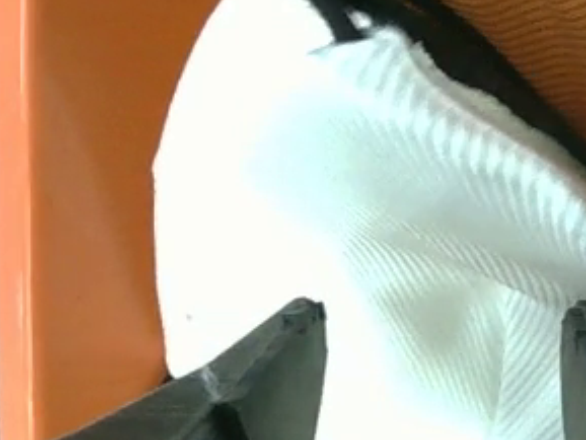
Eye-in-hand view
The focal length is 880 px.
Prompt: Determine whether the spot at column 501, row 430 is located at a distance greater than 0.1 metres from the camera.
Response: yep

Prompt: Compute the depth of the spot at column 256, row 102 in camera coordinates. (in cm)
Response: 15.5 centimetres

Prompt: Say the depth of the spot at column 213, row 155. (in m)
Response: 0.171 metres

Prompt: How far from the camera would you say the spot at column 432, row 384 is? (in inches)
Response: 6.6 inches

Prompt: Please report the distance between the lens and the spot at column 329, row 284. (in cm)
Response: 16.9 centimetres

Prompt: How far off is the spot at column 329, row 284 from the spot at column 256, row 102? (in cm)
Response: 3.8 centimetres

